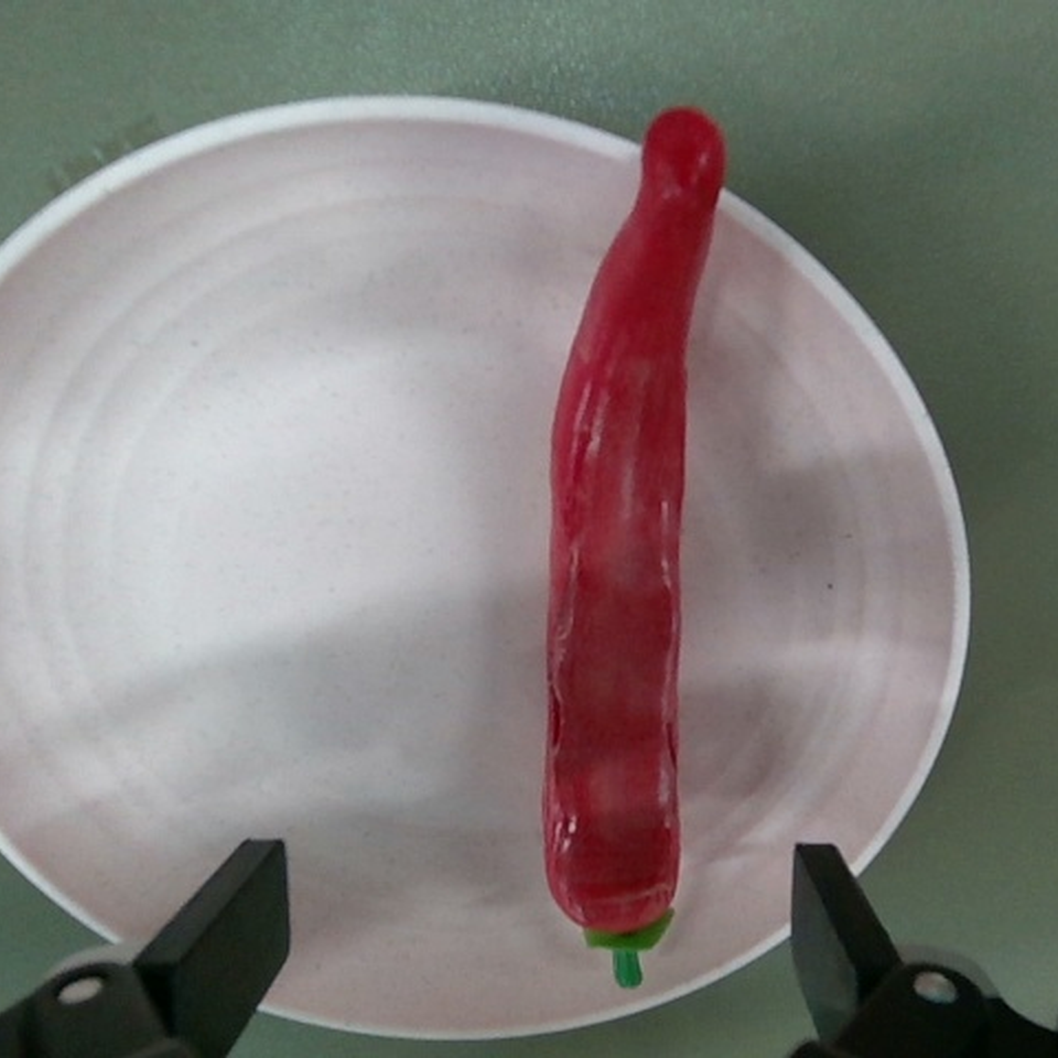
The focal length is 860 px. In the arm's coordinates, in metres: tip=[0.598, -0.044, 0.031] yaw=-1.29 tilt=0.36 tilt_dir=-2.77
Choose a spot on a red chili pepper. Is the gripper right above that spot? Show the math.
Red chili pepper: pixel (622, 598)
Where the gripper would land: (544, 847)
Gap right in the picture ≈ 0.016 m
Gap up in the picture ≈ 0.053 m
Picture right, in the arm's axes = (cos(yaw), sin(yaw)) = (cos(-1.29), sin(-1.29)) = (0.277, -0.961)
Picture up, in the arm's axes = (-sin(yaw), cos(yaw)) = (0.961, 0.277)
Move = gap right × picture right + gap up × picture up = 0.016 × (0.277, -0.961) + 0.053 × (0.961, 0.277) = (0.055, -0.001) m
Goal = tip + move = (0.598, -0.044) + (0.055, -0.001) = (0.653, -0.045) m
Length of the move = √(0.055² + (-0.001)²) = 0.055 m
Lined up (within 0.02 m)? 0.055 ≥ 0.02, so no
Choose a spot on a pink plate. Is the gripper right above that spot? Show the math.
Pink plate: pixel (219, 552)
Where the gripper would land: (544, 847)
Gap right in the picture ≈ -0.064 m
Gap up in the picture ≈ 0.051 m
Picture right, in the arm's axes = (cos(yaw), sin(yaw)) = (cos(-1.29), sin(-1.29)) = (0.277, -0.961)
Picture up, in the arm's axes = (-sin(yaw), cos(yaw)) = (0.961, 0.277)
Move = gap right × picture right + gap up × picture up = -0.064 × (0.277, -0.961) + 0.051 × (0.961, 0.277) = (0.031, 0.076) m
Goal = tip + move = (0.598, -0.044) + (0.031, 0.076) = (0.629, 0.032) m
Length of the move = √(0.031² + 0.076²) = 0.082 m
Lined up (within 0.02 m)? 0.082 ≥ 0.02, so no
